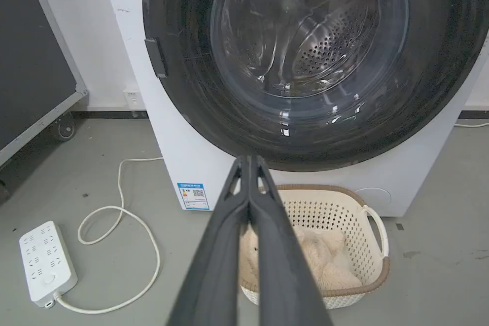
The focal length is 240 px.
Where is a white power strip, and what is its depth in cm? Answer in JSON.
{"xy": [51, 274], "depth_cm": 56.3}
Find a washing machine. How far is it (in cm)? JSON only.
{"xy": [311, 71], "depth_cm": 45.6}
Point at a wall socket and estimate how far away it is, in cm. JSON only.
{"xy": [131, 93], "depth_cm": 108.5}
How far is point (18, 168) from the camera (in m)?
0.95
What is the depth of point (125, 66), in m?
1.03
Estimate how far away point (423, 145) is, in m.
0.48
